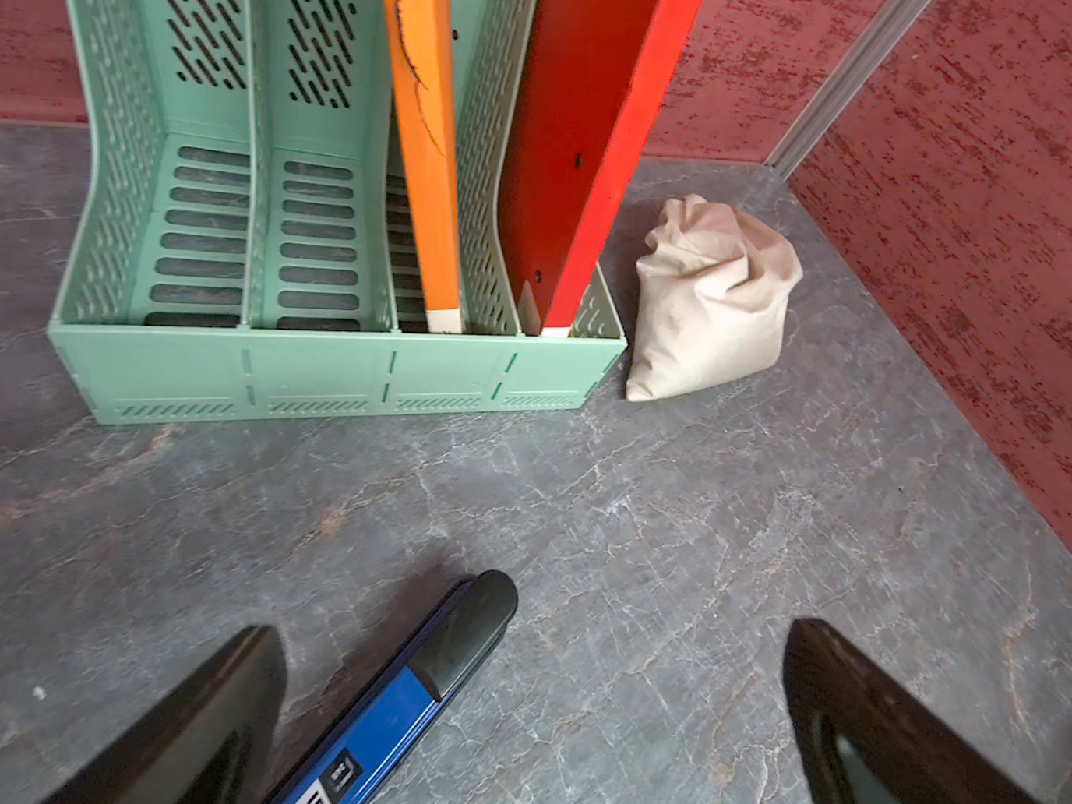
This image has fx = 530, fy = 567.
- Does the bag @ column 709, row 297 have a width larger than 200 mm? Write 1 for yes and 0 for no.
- 0
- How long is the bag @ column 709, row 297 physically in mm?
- 166 mm
